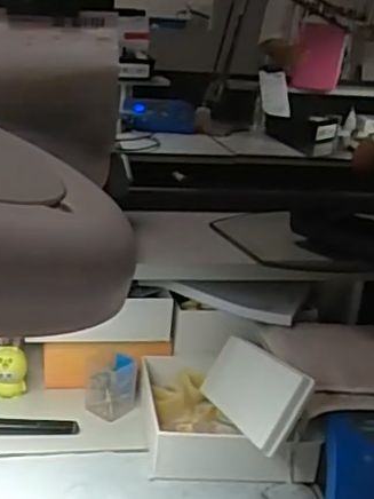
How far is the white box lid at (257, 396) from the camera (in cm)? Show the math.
Opposite edges: (209, 368), (297, 422)
Real size ≈ 7.9 cm
Size in pixels = √((297 − 209)² + (422 − 368)²) = 103 px
Focal length ≈ 660 px
Distance = focal length × real size ÷ size in pixels = 660 × 7.9 ÷ 103 = 50.6 cm
